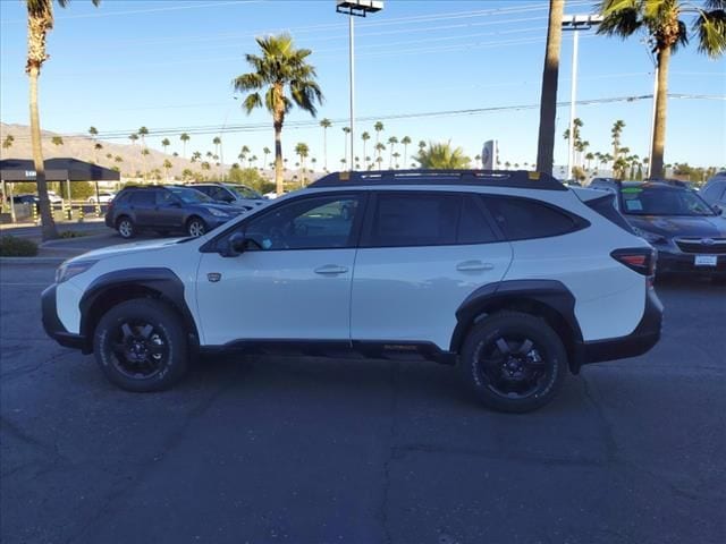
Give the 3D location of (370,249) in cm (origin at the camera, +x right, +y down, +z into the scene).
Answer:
(5, -16, 451)

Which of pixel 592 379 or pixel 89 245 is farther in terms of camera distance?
pixel 89 245

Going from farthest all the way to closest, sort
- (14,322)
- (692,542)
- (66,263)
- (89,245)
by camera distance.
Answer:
1. (89,245)
2. (14,322)
3. (66,263)
4. (692,542)

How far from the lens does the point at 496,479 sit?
354cm

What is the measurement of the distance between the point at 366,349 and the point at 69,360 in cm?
323

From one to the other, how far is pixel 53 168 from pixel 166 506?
1268 inches

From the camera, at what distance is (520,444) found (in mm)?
3992

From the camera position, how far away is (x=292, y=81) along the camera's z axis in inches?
1136

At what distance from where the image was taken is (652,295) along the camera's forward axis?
4.46m

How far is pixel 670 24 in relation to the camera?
57.0 ft

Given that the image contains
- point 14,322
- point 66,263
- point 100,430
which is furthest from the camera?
point 14,322

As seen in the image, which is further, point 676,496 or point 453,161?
point 453,161

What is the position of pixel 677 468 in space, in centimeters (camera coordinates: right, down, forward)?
(190, 119, 366)

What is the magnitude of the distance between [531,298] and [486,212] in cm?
71

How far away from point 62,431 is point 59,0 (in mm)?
16410

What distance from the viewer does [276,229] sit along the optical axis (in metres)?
4.74

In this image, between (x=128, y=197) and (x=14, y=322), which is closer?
(x=14, y=322)

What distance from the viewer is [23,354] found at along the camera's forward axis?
20.3ft

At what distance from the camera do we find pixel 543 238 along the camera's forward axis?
14.5ft

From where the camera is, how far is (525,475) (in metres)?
3.58

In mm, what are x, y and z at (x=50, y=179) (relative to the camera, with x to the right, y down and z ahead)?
(-16041, -4745, 31094)

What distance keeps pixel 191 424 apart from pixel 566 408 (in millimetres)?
2804

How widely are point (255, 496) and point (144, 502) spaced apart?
61 centimetres
